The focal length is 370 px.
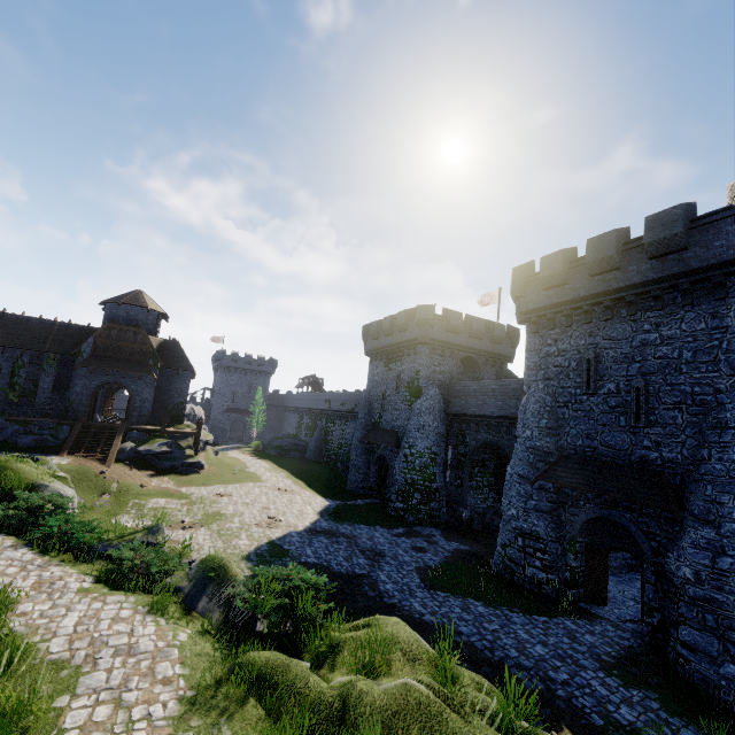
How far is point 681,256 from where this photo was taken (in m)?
14.7

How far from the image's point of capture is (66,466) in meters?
24.7

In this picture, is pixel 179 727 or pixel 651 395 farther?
pixel 651 395

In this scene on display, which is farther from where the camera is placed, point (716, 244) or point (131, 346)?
point (131, 346)

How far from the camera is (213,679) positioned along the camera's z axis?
6340 mm

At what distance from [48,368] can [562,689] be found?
42856mm

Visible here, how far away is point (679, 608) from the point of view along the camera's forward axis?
42.6ft

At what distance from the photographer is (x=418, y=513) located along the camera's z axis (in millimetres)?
27625

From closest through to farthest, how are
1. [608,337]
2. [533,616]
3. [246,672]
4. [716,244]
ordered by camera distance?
[246,672], [716,244], [533,616], [608,337]

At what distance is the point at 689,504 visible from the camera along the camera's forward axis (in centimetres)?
1345

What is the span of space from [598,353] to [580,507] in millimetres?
7306

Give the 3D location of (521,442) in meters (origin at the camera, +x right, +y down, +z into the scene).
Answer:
(8.36, 4.07, 19.89)

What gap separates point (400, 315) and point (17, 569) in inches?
1096

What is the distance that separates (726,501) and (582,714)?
824 cm

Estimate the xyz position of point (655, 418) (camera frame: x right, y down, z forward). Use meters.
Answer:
(11.81, 2.10, 15.09)

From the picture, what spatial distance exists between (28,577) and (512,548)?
62.2 feet

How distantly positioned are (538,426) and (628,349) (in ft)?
18.4

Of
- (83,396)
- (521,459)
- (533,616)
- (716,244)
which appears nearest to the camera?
(716,244)

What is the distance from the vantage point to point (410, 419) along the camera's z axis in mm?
30438

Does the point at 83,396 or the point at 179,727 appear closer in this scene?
the point at 179,727

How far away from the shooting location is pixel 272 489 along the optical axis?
103ft

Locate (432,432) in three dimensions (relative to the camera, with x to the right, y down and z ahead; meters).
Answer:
(5.15, 5.15, 29.14)

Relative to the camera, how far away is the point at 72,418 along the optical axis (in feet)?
105
